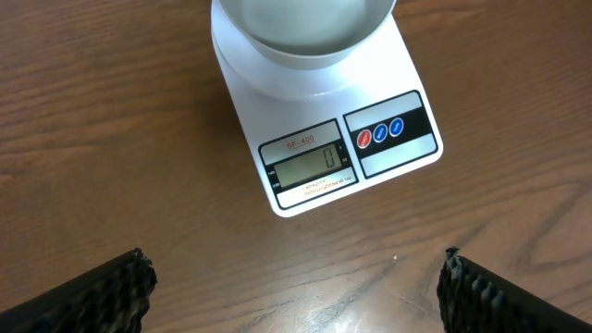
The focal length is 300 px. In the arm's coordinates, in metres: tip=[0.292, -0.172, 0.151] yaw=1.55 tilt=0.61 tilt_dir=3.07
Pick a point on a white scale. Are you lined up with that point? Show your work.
White scale: at (338, 123)
Where the gripper would land if lowered straight down: (289, 236)
Offset right in the picture ≈ 0.038 m
Offset up in the picture ≈ 0.091 m
Picture right, in the arm's axes = (cos(yaw), sin(yaw)) = (cos(1.55), sin(1.55)) = (0.021, 1.000)
Picture up, in the arm's axes = (-sin(yaw), cos(yaw)) = (-1.000, 0.021)
Move = offset right × picture right + offset up × picture up = 0.038 × (0.021, 1.000) + 0.091 × (-1.000, 0.021) = (-0.090, 0.040) m
New position = tip + move = (0.292, -0.172) + (-0.090, 0.040) = (0.202, -0.132) m
Length of the move = √((-0.090)² + 0.040²) = 0.098 m
Lined up (within 0.02 m)? 0.098 ≥ 0.02, so no
